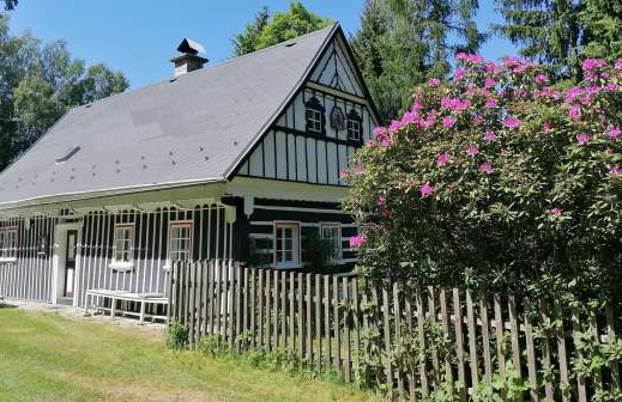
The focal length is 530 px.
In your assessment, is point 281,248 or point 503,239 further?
point 281,248

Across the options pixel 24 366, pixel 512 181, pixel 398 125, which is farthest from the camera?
pixel 24 366

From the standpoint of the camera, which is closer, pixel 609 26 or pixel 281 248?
pixel 281 248

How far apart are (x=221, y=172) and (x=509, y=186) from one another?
23.6 ft

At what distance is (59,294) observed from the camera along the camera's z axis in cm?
1602

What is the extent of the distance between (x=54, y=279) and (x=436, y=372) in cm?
1391

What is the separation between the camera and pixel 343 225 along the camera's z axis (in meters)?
15.1

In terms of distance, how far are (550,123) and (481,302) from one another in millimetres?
1817

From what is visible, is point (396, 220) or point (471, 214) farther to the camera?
point (396, 220)

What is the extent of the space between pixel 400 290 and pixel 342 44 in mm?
11396

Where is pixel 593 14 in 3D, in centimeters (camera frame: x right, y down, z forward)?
(1024, -675, 1874)

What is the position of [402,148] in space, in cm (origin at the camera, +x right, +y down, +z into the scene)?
(101, -58, 581)

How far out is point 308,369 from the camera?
272 inches

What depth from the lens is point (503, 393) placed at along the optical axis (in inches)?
194

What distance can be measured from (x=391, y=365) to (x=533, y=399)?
1608mm

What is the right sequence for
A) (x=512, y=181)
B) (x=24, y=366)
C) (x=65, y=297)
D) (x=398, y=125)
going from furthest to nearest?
(x=65, y=297) → (x=24, y=366) → (x=398, y=125) → (x=512, y=181)

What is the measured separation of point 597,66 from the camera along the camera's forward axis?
4.78 m

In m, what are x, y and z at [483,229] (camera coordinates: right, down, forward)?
(1.74, 0.28, 5.28)

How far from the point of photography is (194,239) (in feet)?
40.5

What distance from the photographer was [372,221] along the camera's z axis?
6404mm

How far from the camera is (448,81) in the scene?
241 inches

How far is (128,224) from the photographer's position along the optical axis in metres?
13.9

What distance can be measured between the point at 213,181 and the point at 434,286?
20.0 ft
